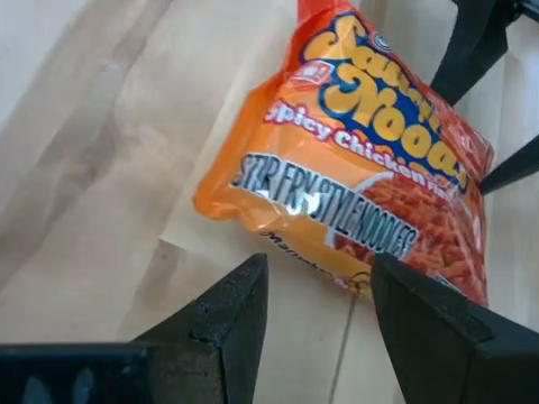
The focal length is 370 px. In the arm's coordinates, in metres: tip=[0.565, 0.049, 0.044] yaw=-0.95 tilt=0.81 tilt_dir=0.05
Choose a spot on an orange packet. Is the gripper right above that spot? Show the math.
Orange packet: pixel (364, 168)
Spot straight below the gripper: (266, 280)
Error right in the image: about 0.018 m
Error up in the image: about 0.036 m
Image right, in the arm's axes = (cos(yaw), sin(yaw)) = (cos(-0.95), sin(-0.95)) = (0.582, -0.813)
Image up, in the arm's axes = (-sin(yaw), cos(yaw)) = (0.813, 0.582)
Move = error right * image right + error up * image up = 0.018 * (0.582, -0.813) + 0.036 * (0.813, 0.582) = (0.040, 0.006) m
Target = tip + move = (0.565, 0.049) + (0.040, 0.006) = (0.605, 0.055) m
Length of the move = sqrt(0.040^2 + 0.006^2) = 0.040 m
Lined up (within 0.02 m)? 0.040 >= 0.02, so no
